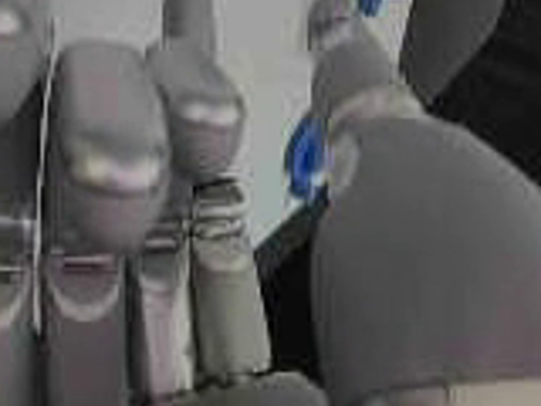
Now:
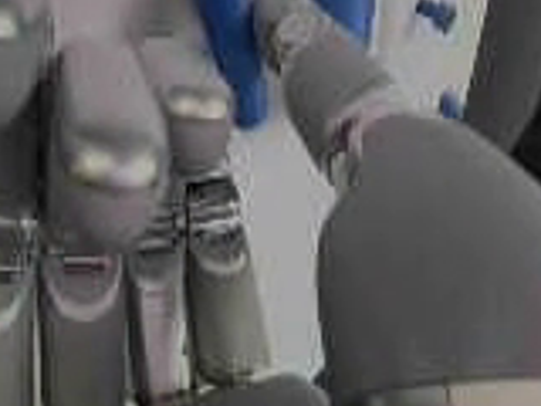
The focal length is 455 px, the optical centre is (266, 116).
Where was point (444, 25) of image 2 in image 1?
out of view
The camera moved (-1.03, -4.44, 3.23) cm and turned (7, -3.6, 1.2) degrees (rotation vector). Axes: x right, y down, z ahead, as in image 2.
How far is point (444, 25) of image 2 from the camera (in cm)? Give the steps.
In image 1: out of view, so can't triangulate
Estimated depth ≈ 22.0 cm
